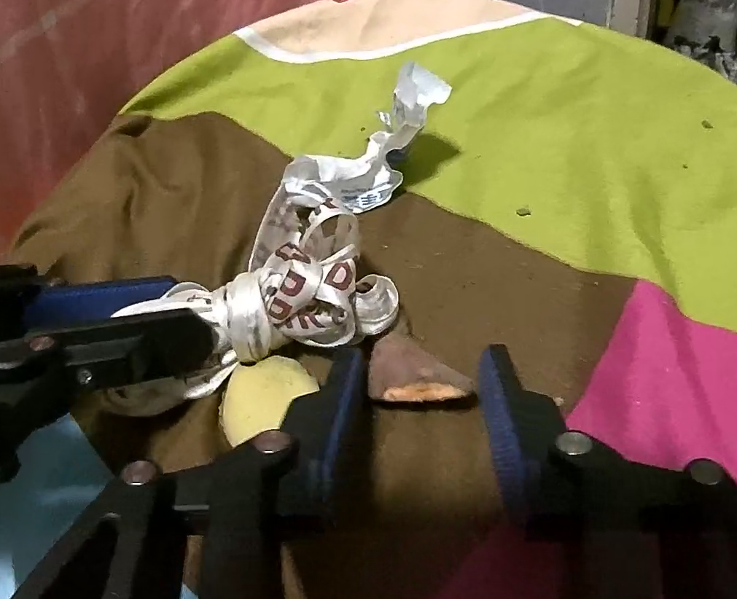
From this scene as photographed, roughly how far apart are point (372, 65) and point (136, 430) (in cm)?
20.9

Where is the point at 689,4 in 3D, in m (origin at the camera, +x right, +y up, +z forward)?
(0.971, 0.877, 0.873)

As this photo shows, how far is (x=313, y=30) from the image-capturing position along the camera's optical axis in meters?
0.234

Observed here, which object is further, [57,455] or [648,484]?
[57,455]

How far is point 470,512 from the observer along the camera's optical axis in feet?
0.312

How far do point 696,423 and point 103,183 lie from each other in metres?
0.261

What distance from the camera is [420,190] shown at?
165 mm

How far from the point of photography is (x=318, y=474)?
0.078 meters

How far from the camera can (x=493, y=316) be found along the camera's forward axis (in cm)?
12.6

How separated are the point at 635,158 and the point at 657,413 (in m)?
0.108

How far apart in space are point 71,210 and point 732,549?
268mm

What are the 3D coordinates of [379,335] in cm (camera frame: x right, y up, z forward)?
(0.3, -1.0, 12.9)

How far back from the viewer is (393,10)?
0.232 meters

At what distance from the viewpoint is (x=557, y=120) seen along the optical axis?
17.3 centimetres

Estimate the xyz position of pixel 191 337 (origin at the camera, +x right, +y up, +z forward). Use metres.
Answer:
(-0.048, -0.011, 0.116)

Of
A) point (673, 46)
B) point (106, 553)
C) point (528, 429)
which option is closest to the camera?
point (106, 553)

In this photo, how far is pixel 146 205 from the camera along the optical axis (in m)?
0.187

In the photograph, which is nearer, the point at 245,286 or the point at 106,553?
the point at 106,553

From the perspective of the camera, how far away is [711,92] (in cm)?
16.7

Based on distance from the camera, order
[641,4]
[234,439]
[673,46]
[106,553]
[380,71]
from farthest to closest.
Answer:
[673,46], [641,4], [380,71], [234,439], [106,553]

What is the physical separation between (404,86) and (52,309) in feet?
0.485

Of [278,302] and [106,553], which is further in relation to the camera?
[278,302]

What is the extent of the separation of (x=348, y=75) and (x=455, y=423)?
190 mm
